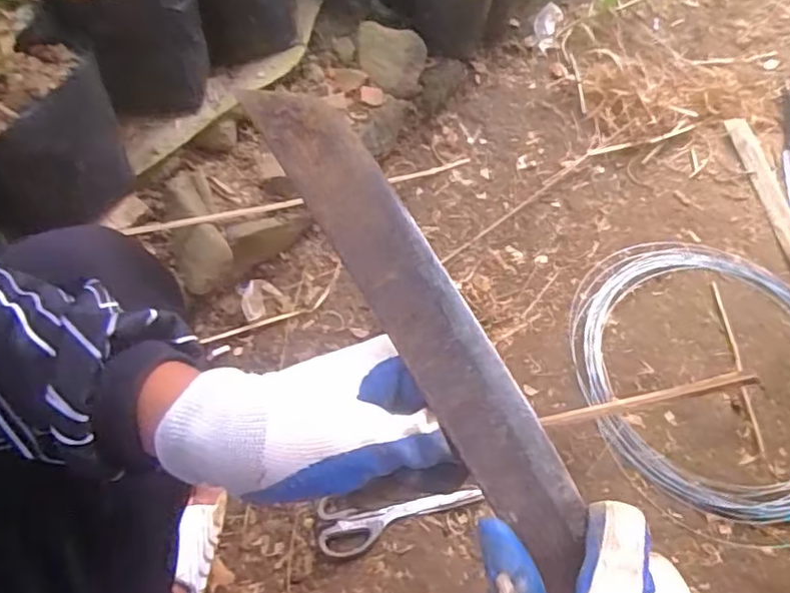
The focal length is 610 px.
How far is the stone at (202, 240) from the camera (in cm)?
81.4
